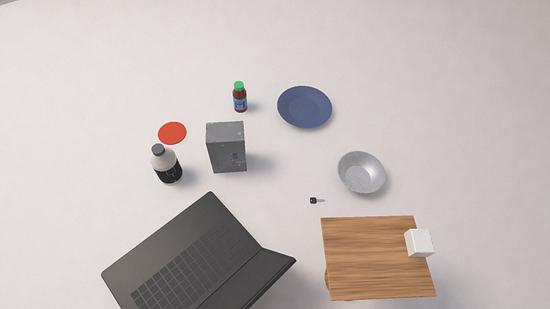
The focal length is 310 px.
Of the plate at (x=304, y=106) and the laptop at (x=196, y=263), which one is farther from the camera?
The plate.
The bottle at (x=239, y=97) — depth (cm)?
93.9 cm.
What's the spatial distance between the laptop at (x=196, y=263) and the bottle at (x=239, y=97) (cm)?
49.1 cm.
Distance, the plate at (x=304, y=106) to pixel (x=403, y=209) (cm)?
44.1 cm.
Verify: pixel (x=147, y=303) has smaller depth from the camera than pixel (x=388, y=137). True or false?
True.
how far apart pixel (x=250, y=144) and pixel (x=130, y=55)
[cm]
59.4 cm.
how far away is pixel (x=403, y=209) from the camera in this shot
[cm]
84.5 cm.
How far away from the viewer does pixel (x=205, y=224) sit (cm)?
78.9 cm.
